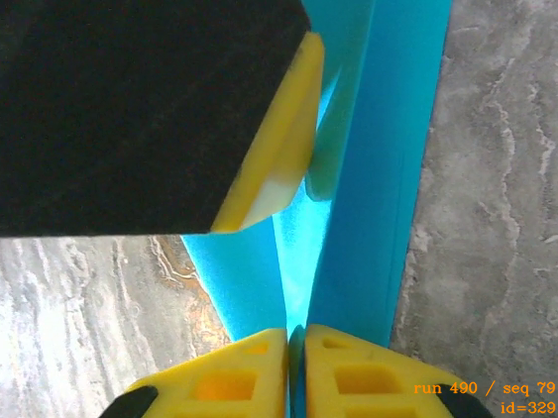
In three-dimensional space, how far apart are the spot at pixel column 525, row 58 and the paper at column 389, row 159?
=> A straight line from the spot at pixel column 525, row 58 to the paper at column 389, row 159 would be 4.1 centimetres long.
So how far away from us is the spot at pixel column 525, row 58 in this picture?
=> Seen from the camera, the spot at pixel column 525, row 58 lies at a depth of 9.1 centimetres.
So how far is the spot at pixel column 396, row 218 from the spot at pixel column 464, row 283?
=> The estimated distance from the spot at pixel column 464, row 283 to the spot at pixel column 396, row 218 is 2.2 centimetres.
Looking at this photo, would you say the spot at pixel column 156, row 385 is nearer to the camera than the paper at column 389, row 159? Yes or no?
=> Yes.
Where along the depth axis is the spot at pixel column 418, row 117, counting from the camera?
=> The z-distance from the camera to the spot at pixel column 418, row 117 is 9.8 centimetres.
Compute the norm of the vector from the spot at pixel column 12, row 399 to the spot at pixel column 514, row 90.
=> The direct distance between the spot at pixel column 12, row 399 and the spot at pixel column 514, row 90 works out to 19.0 centimetres.
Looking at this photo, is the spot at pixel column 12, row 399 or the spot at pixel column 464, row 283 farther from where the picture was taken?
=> Of the spot at pixel column 12, row 399 and the spot at pixel column 464, row 283, the more distant from the viewpoint is the spot at pixel column 12, row 399.
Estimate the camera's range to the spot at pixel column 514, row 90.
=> The camera sees the spot at pixel column 514, row 90 at a depth of 9.1 centimetres.
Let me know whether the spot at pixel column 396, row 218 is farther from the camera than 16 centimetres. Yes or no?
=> No.
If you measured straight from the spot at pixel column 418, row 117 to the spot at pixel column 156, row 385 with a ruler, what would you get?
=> The 3D distance between the spot at pixel column 418, row 117 and the spot at pixel column 156, row 385 comes to 8.4 centimetres.
